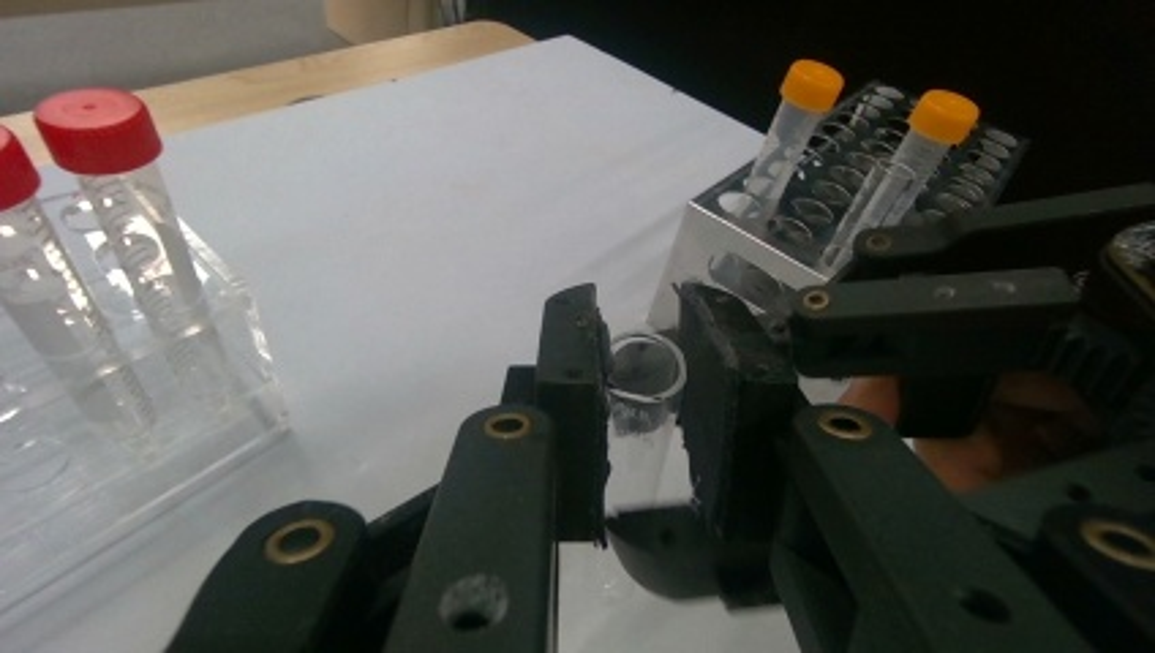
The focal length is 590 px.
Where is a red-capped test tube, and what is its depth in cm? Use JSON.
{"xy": [93, 121], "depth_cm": 12.8}
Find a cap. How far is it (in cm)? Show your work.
Position in the image: (943, 115)
Endpoints: (919, 104), (971, 129)
Span in pixels = sqrt((971 - 919)**2 + (129 - 104)**2) = 58 px
Real span ~ 2.0 cm
Depth = focal length * real span / span in pixels = 590 * 2.0 / 58 = 20.3 cm
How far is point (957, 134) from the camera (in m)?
0.218
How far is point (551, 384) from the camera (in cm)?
8.0
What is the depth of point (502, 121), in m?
0.420
